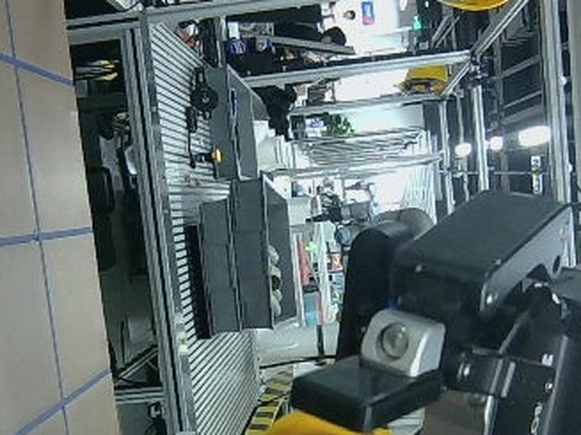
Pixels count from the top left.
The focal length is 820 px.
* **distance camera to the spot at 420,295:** 8 in
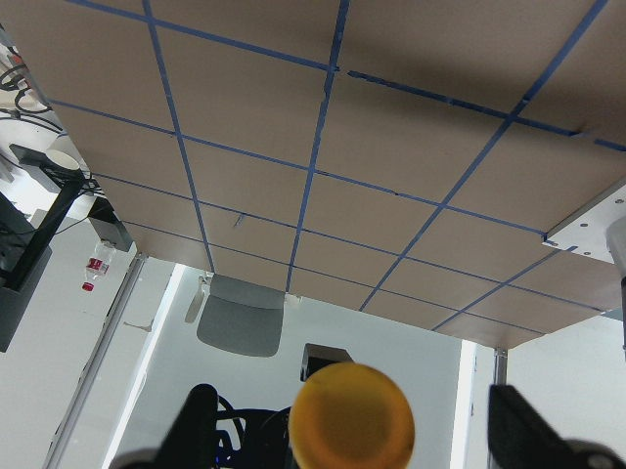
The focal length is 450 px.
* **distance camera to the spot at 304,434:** 7 in
